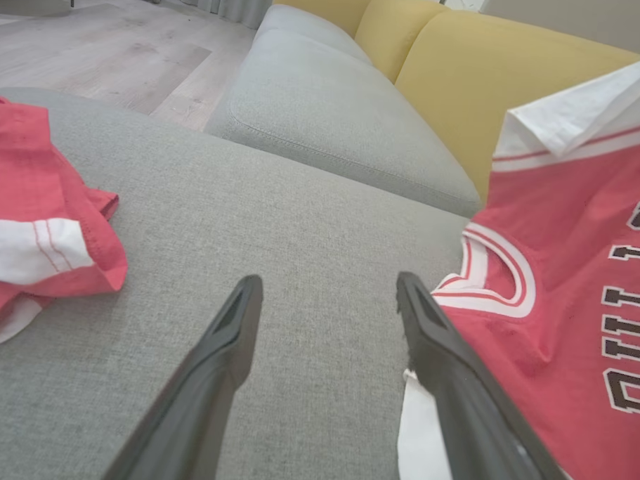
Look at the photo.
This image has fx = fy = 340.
**From this vantage point, how far off is the spot at pixel (112, 409) in centimeters? A rough figure will do.**
roughly 15 cm

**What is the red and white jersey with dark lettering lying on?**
a grey upholstered surface

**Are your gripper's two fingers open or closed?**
The gripper's fingers are open, with a gap between them.

**Of the jersey near (615, 281) and the spot at pixel (344, 144), which lies nearer to the camera?**
the jersey near (615, 281)

**From where this photo was taken, how far away is the spot at pixel (622, 13) in centimeters? A rough figure will do.**
roughly 90 cm

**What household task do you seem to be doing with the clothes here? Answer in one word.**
folding

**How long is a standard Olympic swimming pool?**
50 metres

**i need the depth for the spot at pixel (152, 269)
Report lengths in centimeters. A rough figure will do.**
roughly 21 cm

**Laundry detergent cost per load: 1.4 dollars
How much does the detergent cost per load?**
1.4 dollars

